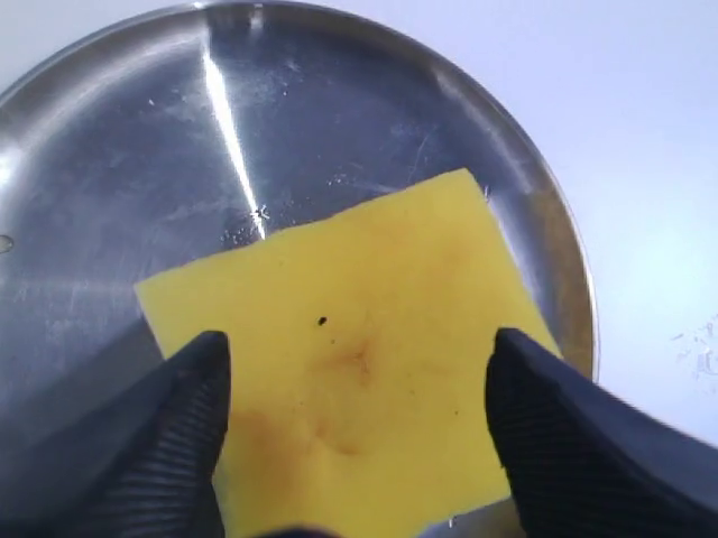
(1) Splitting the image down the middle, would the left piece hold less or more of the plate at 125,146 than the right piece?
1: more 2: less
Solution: 1: more
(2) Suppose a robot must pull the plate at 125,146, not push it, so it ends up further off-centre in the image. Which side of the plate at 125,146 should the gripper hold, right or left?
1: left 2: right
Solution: 1: left
